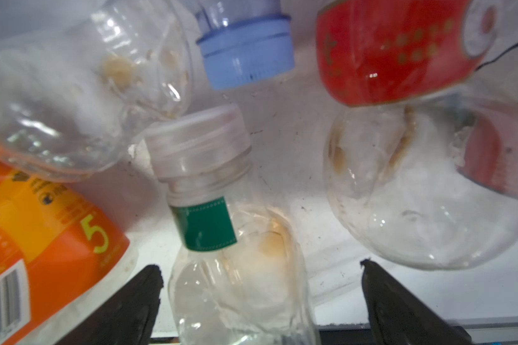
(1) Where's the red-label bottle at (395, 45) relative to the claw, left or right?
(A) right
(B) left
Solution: A
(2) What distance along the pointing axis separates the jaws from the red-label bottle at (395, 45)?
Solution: 0.9 centimetres.
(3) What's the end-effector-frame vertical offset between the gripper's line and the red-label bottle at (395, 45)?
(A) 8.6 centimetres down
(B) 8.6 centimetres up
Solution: B
